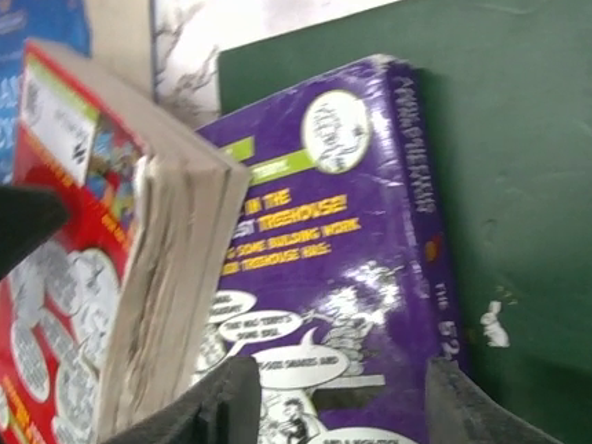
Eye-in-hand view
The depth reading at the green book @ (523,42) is 6.4 inches.
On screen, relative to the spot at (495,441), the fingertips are higher.
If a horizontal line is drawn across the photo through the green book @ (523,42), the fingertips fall below it.
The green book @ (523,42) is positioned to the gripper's right.
